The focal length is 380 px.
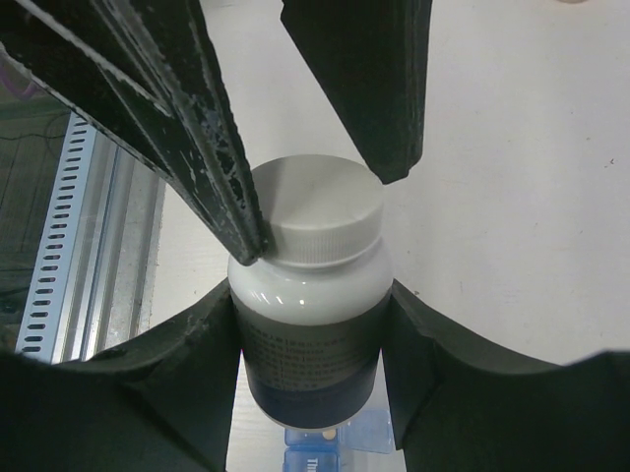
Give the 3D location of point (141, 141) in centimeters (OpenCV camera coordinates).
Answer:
(-4.2, -2.3, 9.0)

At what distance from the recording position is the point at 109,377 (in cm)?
5.0

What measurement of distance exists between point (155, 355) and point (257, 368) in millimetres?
52

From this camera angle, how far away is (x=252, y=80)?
40.4cm

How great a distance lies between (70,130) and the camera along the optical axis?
1.376 ft

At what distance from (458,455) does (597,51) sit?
44.2 centimetres

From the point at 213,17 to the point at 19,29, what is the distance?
16.50 inches

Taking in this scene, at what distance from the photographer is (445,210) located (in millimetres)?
334

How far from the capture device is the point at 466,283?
31.2 cm

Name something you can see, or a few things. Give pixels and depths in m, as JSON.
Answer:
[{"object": "white pill bottle", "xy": [310, 325], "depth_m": 0.102}, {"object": "white ribbed cap", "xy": [320, 221], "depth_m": 0.091}]

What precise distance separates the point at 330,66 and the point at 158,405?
0.315ft

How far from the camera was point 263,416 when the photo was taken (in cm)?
29.9

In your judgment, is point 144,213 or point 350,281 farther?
point 144,213

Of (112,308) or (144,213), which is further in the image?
(144,213)

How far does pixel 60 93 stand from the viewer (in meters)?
0.09

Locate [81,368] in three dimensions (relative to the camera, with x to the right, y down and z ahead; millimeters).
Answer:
(-38, 21, 61)

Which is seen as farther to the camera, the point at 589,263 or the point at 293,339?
the point at 589,263

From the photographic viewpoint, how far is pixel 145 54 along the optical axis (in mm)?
64
